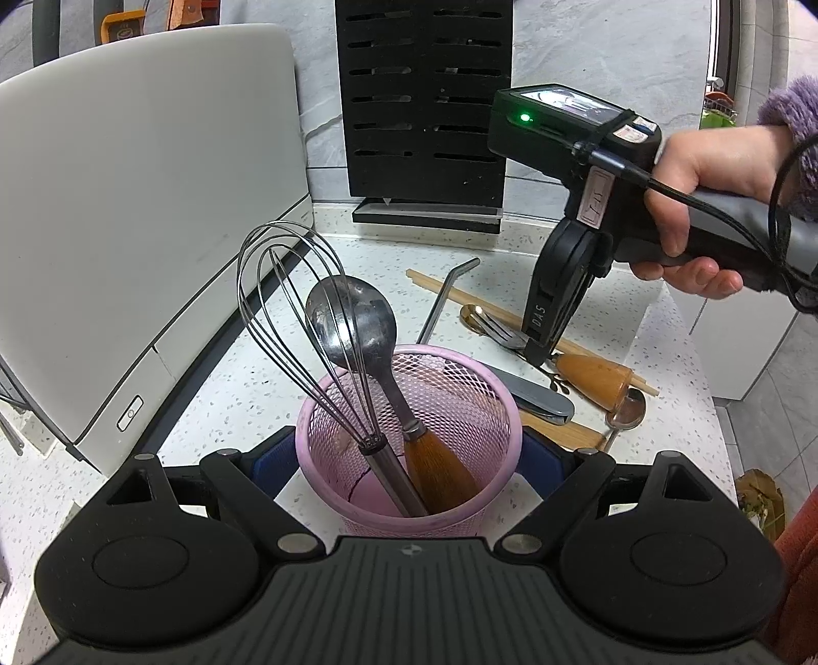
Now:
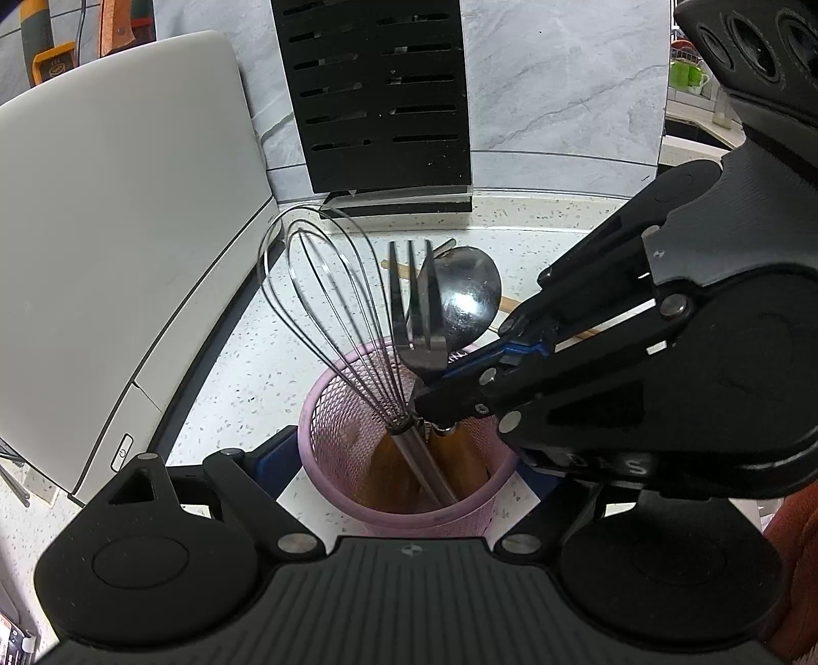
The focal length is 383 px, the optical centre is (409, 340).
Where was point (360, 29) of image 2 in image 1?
[416, 45]
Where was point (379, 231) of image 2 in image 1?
[408, 242]
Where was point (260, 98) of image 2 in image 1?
[311, 97]
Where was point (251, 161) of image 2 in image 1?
[294, 156]
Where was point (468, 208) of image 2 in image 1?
[496, 231]
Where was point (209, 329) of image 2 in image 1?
[232, 310]
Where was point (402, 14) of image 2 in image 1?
[457, 36]
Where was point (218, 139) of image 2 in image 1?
[266, 130]
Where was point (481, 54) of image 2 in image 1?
[526, 84]
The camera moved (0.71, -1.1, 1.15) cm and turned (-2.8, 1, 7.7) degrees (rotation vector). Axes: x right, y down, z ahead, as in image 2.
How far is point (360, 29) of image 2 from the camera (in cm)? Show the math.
Match in image 1: (416, 45)
Lens distortion: too large to triangulate
Depth ≈ 24.3 cm
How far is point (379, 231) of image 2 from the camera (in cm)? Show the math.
Match in image 1: (408, 242)
Lens distortion: small
Without the rotation = (408, 242) rotated by (2.8, -1, -7.7) degrees = (387, 223)
Disparity in x = 387 − 379 = 8 px, too small to triangulate
Depth ≈ 43.6 cm
